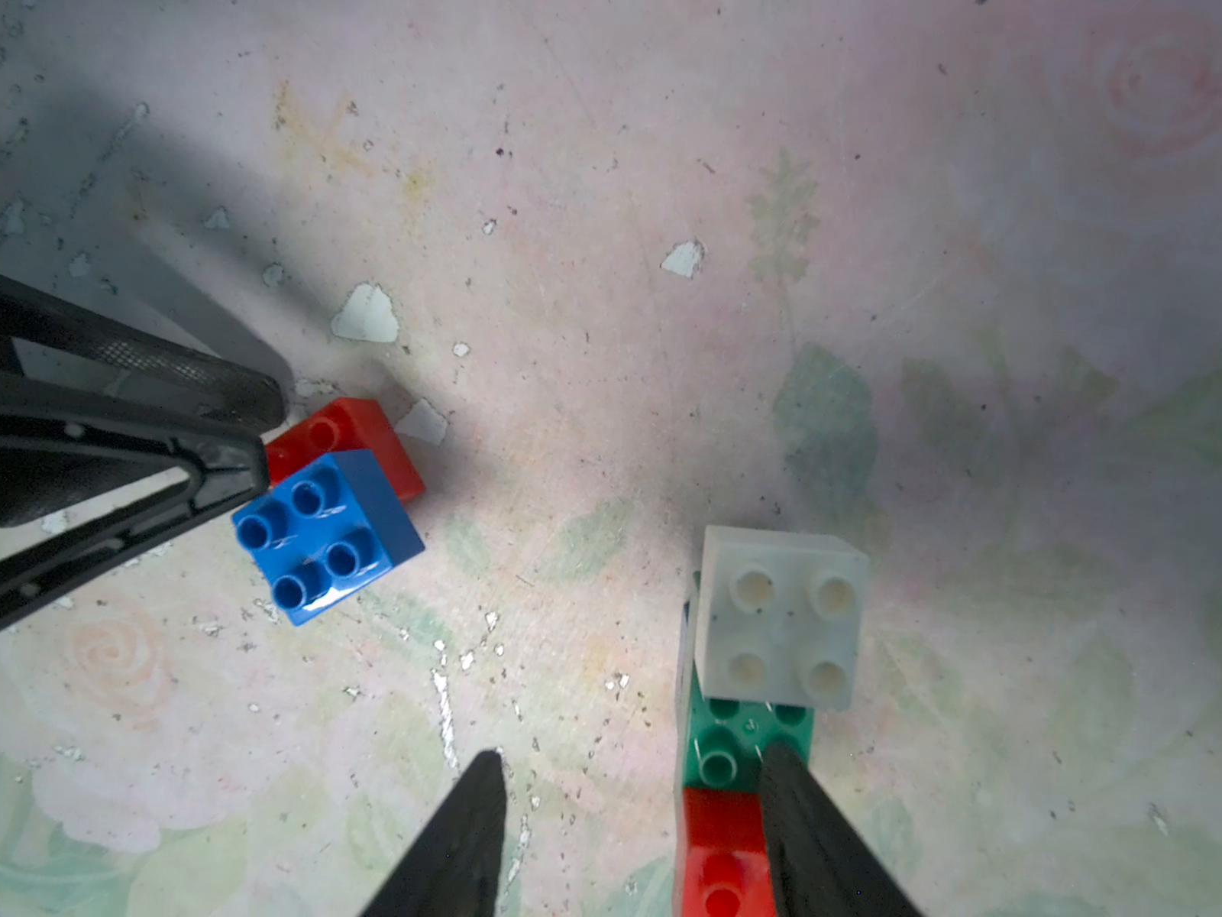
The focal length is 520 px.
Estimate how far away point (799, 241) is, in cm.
15.8
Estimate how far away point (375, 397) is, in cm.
16.7
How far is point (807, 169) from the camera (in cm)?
15.6
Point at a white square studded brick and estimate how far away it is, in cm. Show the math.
Position in the image: (779, 609)
Endpoints: (697, 609), (859, 625)
Span in pixels = √((859 − 697)² + (625 − 609)²) = 163 px
Actual span ≈ 3.3 cm
Depth = focal length × actual span / span in pixels = 520 × 3.3 / 163 = 10.5 cm
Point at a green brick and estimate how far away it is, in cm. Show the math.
Position in the image: (733, 730)
Endpoints: (685, 724), (811, 736)
Span in pixels = √((811 − 685)² + (736 − 724)²) = 127 px
Actual span ≈ 3.2 cm
Depth = focal length × actual span / span in pixels = 520 × 3.2 / 127 = 13.1 cm
